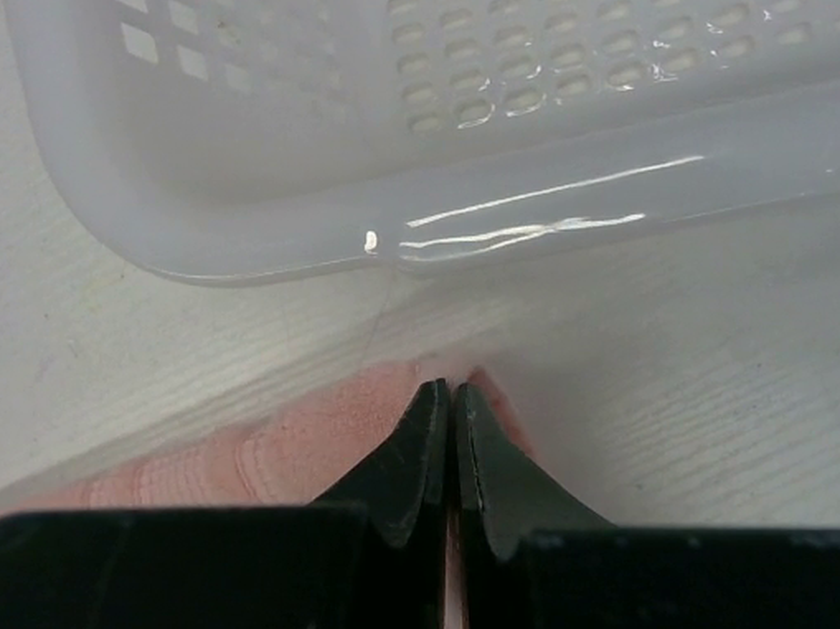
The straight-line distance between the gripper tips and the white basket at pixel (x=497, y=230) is 0.056 m.
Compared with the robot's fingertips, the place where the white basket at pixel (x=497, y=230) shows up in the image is higher.
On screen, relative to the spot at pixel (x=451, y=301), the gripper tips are lower.
